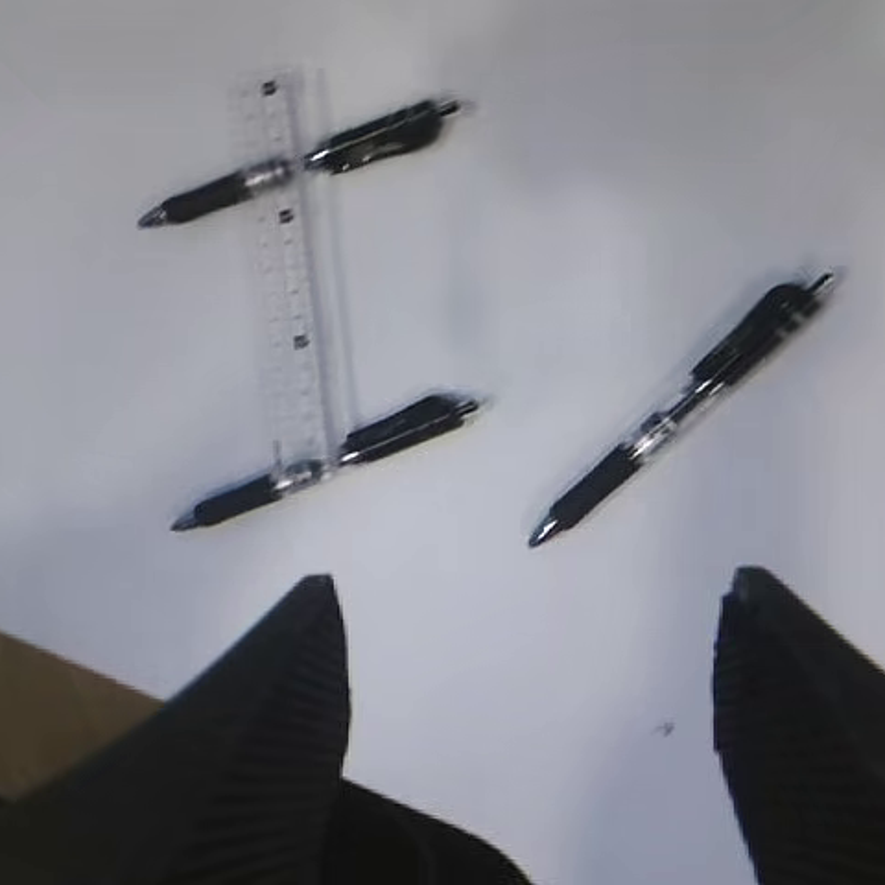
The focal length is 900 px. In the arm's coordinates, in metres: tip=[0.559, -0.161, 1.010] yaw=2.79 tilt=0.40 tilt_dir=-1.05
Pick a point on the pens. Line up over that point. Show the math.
Pens: at (677, 408)
Where the gripper would land: (693, 381)
Gap right in the image ≈ -0.005 m
Gap up in the image ≈ -0.009 m
Image right, in the arm's axes = (cos(yaw), sin(yaw)) = (cos(2.79), sin(2.79)) = (-0.939, 0.344)
Image up, in the arm's axes = (-sin(yaw), cos(yaw)) = (-0.344, -0.939)
Move = gap right · image right + gap up · image up = -0.005 · (-0.939, 0.344) + (-0.009) · (-0.344, -0.939) = (0.008, 0.007) m
Goal = tip + move = (0.559, -0.161) + (0.008, 0.007) = (0.567, -0.154) m
Distance to move = √(0.008² + 0.007²) = 0.011 m
Lined up already (within 0.02 m)? 0.011 < 0.02, so yes
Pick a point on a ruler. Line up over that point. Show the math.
Ruler: at (292, 279)
Where the gripper would land: (693, 381)
Gap right in the image ≈ -0.164 m
Gap up in the image ≈ 0.034 m
Image right, in the arm's axes = (cos(yaw), sin(yaw)) = (cos(2.79), sin(2.79)) = (-0.939, 0.344)
Image up, in the arm's axes = (-sin(yaw), cos(yaw)) = (-0.344, -0.939)
Move = gap right · image right + gap up · image up = -0.164 · (-0.939, 0.344) + 0.034 · (-0.344, -0.939) = (0.142, -0.088) m
Goal = tip + move = (0.559, -0.161) + (0.142, -0.088) = (0.701, -0.249) m
Distance to move = √(0.142² + (-0.088)²) = 0.167 m
Lined up already (within 0.02 m)? 0.167 ≥ 0.02, so no
